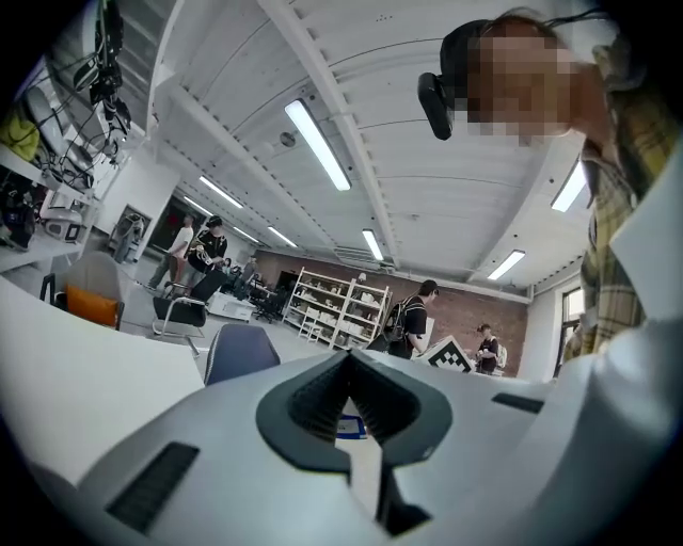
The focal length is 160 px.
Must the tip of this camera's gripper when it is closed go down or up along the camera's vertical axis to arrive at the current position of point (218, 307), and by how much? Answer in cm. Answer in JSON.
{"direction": "down", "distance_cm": 67.8}

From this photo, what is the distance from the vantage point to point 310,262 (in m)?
5.361

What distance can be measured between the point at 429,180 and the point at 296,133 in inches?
73.47

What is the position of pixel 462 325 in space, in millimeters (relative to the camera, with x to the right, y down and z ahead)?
(2989, 1380, 3436)

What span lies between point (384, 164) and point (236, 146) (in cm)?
240.6

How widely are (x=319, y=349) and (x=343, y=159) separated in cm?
385.4

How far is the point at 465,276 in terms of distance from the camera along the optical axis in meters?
3.728

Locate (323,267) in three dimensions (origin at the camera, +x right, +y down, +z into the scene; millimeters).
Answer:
(-666, -142, 5167)

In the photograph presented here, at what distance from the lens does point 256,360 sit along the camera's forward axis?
0.744m

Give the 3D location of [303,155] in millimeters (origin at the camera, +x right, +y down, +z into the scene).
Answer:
(-608, -1737, 2056)

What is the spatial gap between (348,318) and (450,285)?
9.424ft

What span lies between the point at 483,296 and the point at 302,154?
5.147m

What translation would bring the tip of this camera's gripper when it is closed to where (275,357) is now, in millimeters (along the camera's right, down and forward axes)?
(-415, 461, 738)

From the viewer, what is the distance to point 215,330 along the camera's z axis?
85.83 inches

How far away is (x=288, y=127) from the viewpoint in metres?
1.619

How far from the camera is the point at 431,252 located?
11.184 feet

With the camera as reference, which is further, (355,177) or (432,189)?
(355,177)

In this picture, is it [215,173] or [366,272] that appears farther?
[366,272]

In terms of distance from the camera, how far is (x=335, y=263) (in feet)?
16.815

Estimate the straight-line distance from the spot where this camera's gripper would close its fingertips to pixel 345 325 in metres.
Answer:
4.206

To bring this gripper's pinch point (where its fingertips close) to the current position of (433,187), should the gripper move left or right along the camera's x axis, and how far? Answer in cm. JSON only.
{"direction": "right", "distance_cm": 118.7}

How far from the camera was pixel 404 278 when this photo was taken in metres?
4.465

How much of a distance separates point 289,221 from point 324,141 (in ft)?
10.746

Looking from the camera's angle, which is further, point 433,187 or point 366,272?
point 366,272

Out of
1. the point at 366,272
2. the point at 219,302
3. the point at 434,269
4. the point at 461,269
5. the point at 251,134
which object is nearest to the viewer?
the point at 251,134

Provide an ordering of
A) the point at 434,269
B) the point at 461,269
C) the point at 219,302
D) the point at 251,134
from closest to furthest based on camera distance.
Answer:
the point at 251,134, the point at 219,302, the point at 461,269, the point at 434,269

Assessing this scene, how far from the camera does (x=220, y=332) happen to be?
600mm
